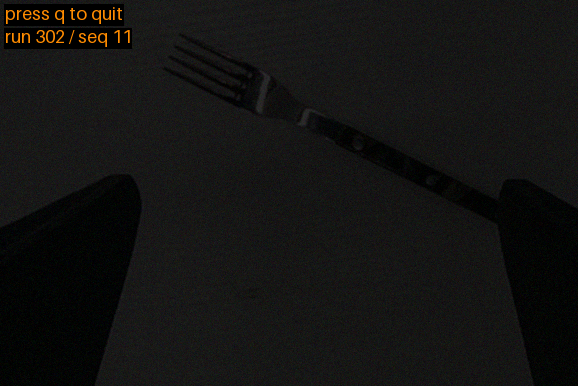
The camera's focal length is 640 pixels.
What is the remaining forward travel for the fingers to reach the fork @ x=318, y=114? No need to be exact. Approx. 14 cm.
